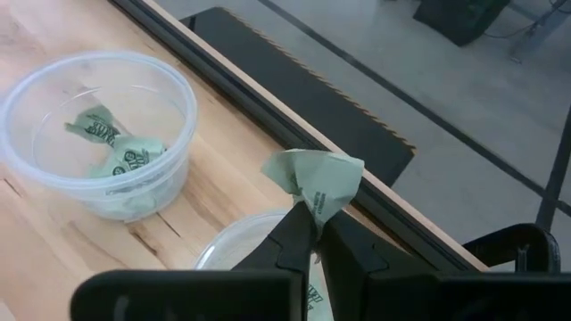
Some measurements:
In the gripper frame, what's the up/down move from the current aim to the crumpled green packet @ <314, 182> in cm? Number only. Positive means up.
1.7
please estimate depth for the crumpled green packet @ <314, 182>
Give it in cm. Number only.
9.3
